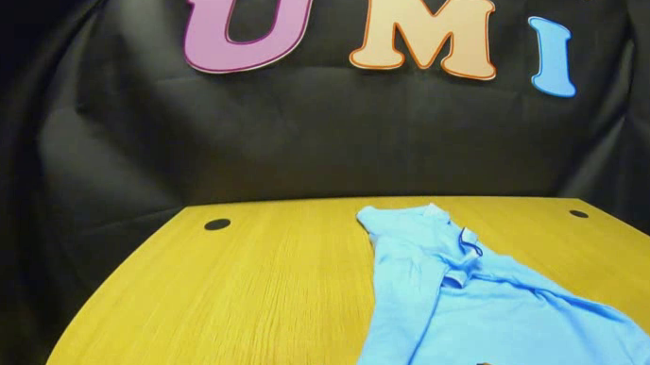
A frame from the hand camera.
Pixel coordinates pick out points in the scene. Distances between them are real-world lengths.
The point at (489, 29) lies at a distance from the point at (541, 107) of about 26.8 cm.
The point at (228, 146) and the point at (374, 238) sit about 41.4 cm from each other.
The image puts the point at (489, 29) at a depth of 56.2 cm.
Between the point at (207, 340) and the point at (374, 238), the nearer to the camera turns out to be the point at (207, 340).
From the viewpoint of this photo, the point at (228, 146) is 65.7 cm away.
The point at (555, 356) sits 16.5 cm from the camera.
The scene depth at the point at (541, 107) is 61.6 cm.
